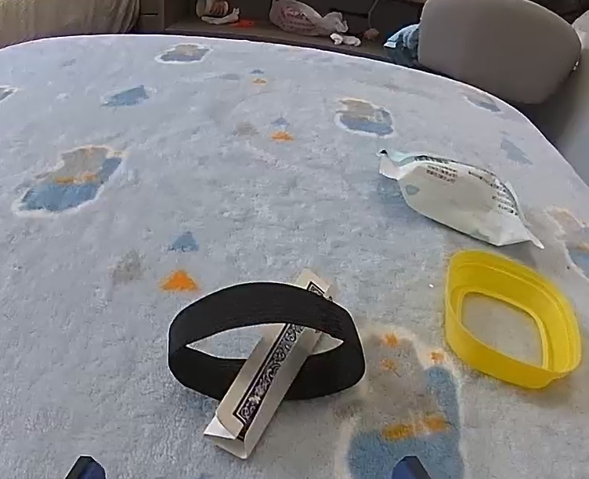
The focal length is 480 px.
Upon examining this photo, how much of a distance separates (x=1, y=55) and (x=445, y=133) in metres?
0.521

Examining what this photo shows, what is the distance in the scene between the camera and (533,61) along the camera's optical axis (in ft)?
2.883

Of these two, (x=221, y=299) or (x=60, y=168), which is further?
(x=60, y=168)

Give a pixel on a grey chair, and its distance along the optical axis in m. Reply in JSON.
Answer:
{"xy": [496, 43], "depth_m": 0.859}

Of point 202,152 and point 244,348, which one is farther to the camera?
point 202,152

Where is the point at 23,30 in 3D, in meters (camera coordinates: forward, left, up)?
(0.800, 0.516, 0.455)

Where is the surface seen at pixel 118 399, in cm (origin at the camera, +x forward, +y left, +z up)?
(15.4, 6.2, -5.4)

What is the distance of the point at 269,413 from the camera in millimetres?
155

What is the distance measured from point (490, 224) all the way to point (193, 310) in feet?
0.642

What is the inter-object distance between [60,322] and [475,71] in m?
0.970

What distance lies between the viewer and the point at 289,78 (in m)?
0.469

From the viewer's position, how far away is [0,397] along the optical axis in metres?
0.144

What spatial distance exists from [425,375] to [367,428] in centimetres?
3.9

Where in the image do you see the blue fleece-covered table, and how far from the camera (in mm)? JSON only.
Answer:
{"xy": [11, 368], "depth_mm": 155}

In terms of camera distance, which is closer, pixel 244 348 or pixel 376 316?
pixel 244 348

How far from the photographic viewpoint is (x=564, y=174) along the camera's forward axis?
41.7 cm

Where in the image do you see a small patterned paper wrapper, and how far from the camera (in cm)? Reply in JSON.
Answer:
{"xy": [269, 380], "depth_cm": 15.6}

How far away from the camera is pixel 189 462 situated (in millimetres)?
139

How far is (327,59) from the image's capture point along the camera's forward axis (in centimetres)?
55.6

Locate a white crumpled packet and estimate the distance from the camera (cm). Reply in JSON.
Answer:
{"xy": [461, 197], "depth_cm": 27.2}

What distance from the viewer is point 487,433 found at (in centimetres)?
16.7

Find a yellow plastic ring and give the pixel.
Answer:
(512,315)

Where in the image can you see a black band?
(265, 341)
